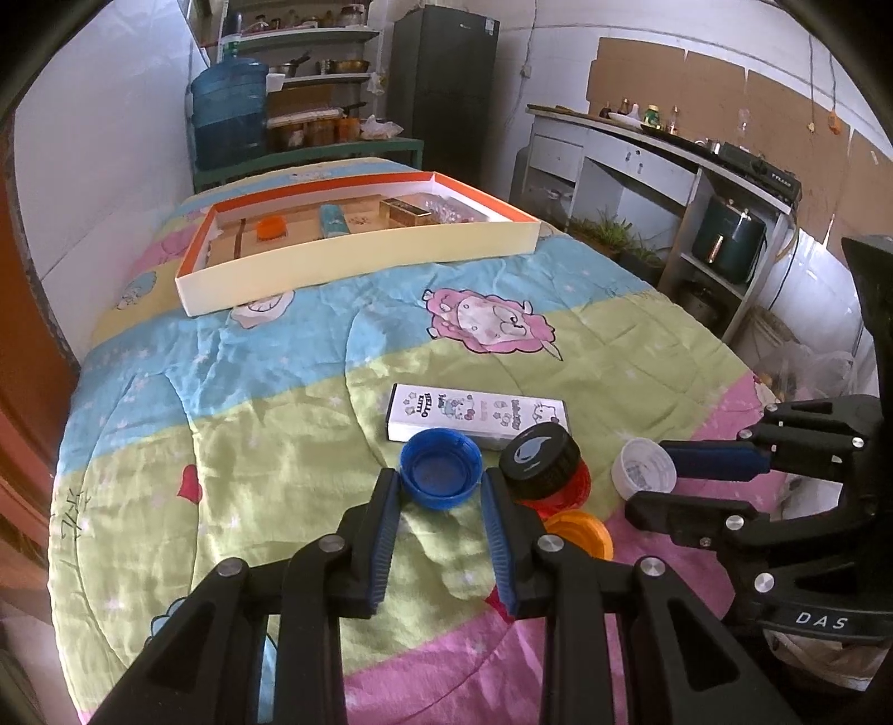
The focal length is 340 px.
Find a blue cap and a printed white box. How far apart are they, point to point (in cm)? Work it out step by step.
Blue cap: pixel (441, 469), depth ~ 12.7 cm
Printed white box: pixel (478, 410), depth ~ 14.4 cm
Gap across the image ~ 2.6 cm
Depth gap = 14.4 - 12.7 = 1.7 cm
Straight-line distance = sqrt(gap across the image**2 + depth gap**2) = sqrt(2.6**2 + 1.7**2) = 3.1 cm
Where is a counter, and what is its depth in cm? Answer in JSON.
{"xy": [642, 151], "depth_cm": 84.6}
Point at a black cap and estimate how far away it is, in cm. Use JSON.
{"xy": [539, 460], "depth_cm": 11.2}
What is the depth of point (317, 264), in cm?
21.4
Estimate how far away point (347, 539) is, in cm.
8.1
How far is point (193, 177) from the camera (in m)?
0.694
